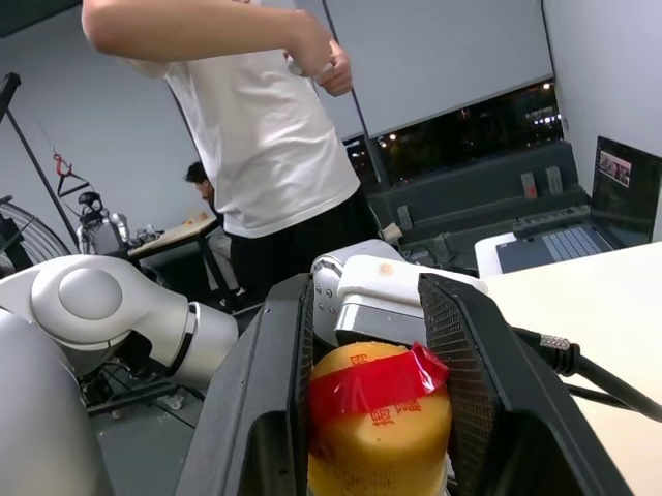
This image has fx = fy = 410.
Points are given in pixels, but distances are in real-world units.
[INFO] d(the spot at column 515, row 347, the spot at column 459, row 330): 1.0 cm.
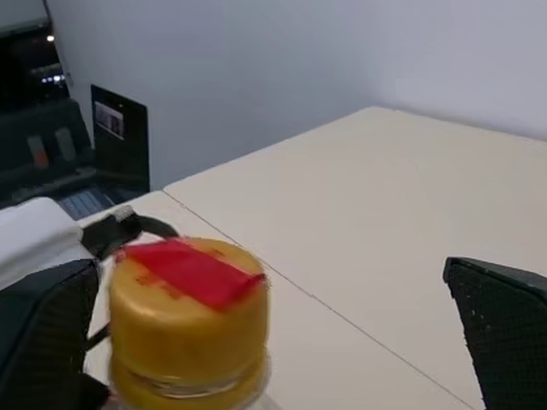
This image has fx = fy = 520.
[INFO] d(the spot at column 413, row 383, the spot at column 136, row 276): 29.9 cm.
